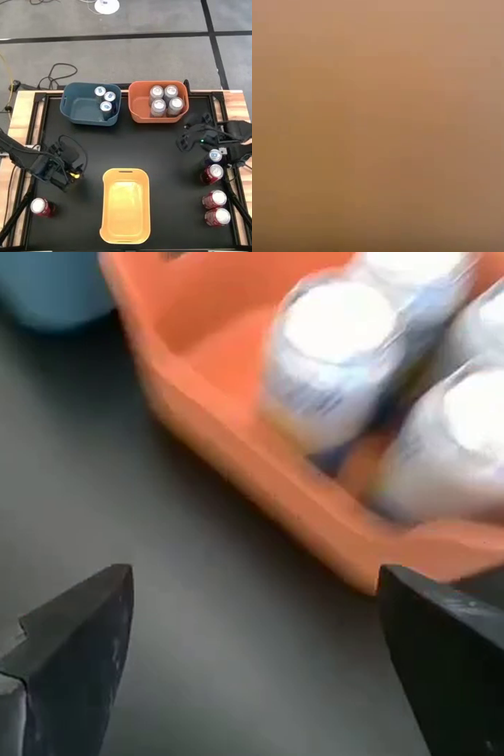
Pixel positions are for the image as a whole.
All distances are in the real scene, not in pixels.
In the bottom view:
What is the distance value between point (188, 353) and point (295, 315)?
150 mm

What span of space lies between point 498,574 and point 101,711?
0.298m

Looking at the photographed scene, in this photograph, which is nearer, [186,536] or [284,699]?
[284,699]

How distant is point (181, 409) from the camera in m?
0.292

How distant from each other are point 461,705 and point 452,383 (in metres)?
0.173

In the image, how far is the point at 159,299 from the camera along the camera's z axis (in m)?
0.310

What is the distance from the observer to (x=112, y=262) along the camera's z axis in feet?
0.808

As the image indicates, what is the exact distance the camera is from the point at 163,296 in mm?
314

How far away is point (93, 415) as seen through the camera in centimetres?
34.0

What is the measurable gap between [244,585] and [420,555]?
10.8cm

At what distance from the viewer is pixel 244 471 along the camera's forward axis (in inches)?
11.55

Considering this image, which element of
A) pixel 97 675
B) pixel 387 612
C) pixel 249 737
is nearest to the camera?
pixel 97 675

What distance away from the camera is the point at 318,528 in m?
0.276

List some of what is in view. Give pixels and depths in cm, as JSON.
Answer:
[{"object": "orange bin", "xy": [219, 431], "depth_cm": 27.3}]

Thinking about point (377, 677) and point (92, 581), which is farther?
point (377, 677)

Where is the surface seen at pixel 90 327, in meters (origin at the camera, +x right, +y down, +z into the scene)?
(-0.135, -0.148, 0.384)

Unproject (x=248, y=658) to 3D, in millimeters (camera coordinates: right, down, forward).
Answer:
(-3, 88, 269)

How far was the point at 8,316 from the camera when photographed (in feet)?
1.243
